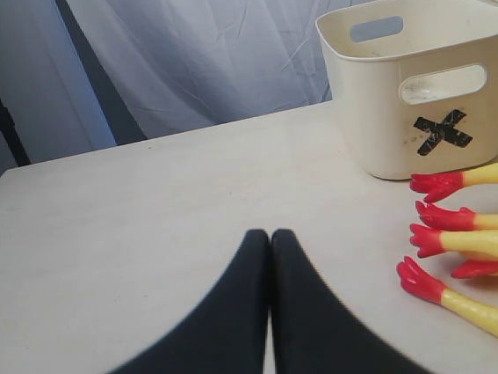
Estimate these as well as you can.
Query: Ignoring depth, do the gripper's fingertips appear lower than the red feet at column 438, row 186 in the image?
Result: yes
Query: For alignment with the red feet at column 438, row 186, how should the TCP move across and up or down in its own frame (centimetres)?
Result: 12.7 centimeters to the right / 7.2 centimeters down
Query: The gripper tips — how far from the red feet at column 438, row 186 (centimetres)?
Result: 24.1 centimeters
